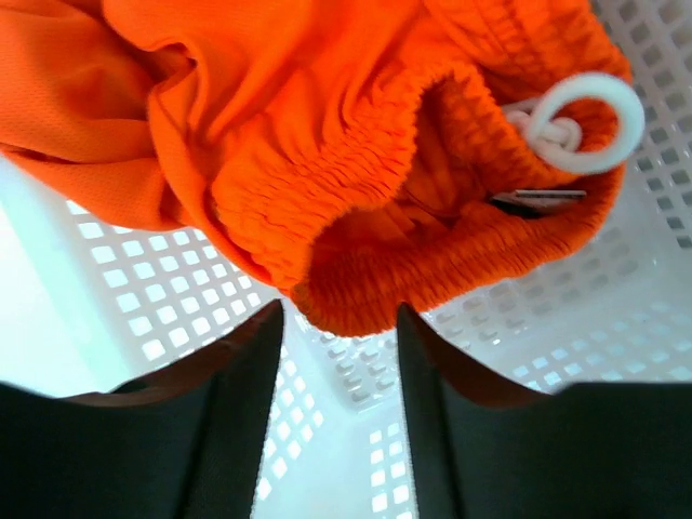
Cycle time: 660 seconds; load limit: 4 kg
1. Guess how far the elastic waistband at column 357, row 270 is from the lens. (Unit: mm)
About 187 millimetres
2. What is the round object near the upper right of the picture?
It is a pale ring with a knotted white cord beside it.
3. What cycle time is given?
The cycle time given is 660 seconds.
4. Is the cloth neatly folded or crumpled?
Crumpled
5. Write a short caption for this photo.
Gripper above orange clothing in a white basket
